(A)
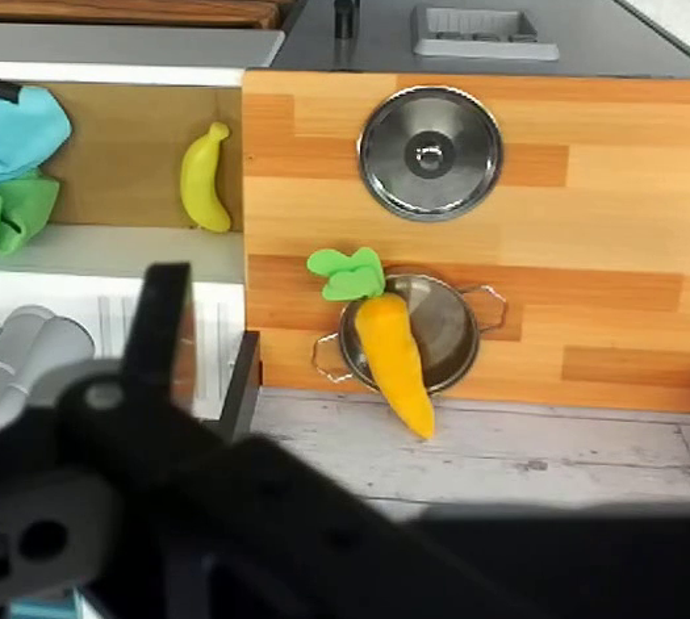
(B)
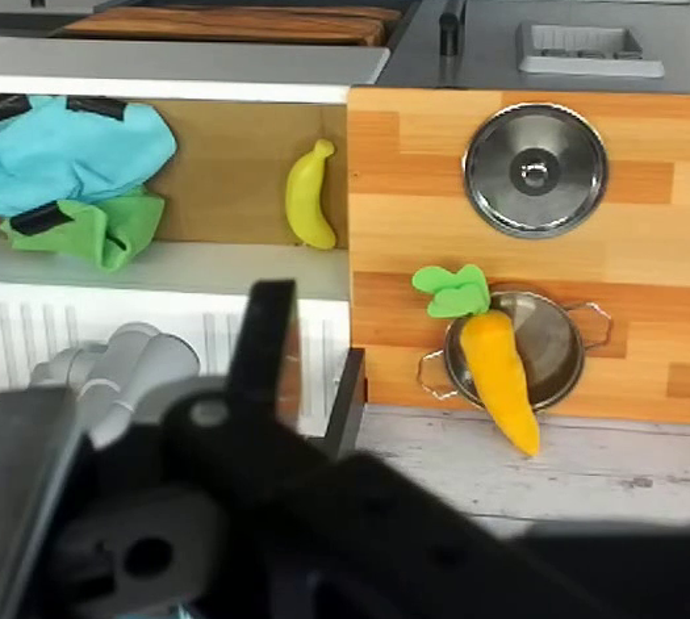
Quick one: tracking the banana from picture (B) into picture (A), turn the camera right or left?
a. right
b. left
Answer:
b
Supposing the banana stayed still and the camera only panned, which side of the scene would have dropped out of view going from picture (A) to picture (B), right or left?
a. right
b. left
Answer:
a
